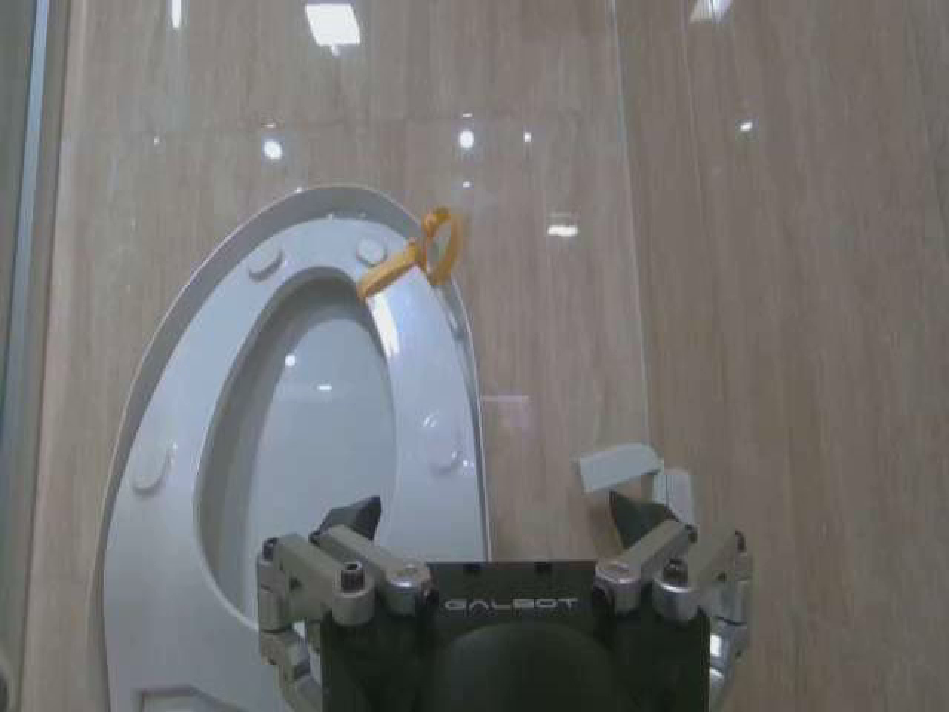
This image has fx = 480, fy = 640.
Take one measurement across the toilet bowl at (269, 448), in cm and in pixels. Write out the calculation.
Real size ≈ 37.6 cm
Opposite edges: (115, 451), (478, 446)
Size in the image = √((478 − 115)² + (451 − 446)²) = 363 px
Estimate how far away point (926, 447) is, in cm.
33.5
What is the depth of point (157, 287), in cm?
85.9
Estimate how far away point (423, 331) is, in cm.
53.1
